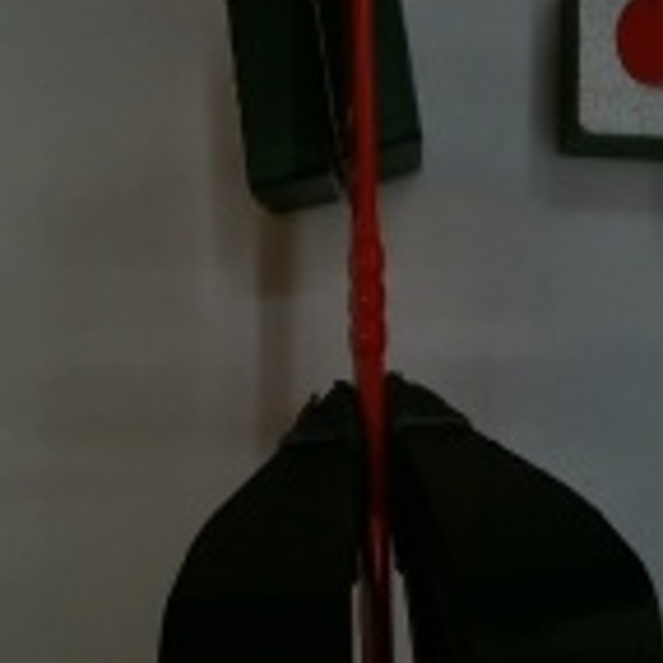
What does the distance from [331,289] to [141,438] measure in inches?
2.60

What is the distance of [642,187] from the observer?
20.6 centimetres

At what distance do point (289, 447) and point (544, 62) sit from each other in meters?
0.143

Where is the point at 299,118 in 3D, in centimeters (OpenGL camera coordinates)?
(-0.8, 4.0, -18.0)

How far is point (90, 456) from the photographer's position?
22.0 centimetres

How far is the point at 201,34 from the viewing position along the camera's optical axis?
0.722 feet

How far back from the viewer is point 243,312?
21.7 cm

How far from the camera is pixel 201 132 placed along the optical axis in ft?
0.719

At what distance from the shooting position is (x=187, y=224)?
0.219 m

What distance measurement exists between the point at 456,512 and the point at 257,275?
138 mm

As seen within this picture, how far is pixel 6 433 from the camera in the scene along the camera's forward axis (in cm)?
22.3

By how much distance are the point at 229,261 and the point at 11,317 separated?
0.069 metres

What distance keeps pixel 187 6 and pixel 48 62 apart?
46mm

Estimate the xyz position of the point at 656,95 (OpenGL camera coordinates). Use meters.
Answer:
(0.083, 0.045, -0.182)

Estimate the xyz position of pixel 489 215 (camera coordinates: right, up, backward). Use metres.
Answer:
(0.046, 0.025, -0.210)

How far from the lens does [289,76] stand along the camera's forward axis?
0.180 metres

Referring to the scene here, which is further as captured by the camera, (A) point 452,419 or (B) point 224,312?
(B) point 224,312

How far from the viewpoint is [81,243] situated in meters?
0.222

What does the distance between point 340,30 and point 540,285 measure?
8.0cm

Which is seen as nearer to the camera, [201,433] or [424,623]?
[424,623]

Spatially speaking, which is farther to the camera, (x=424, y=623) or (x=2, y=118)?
(x=2, y=118)
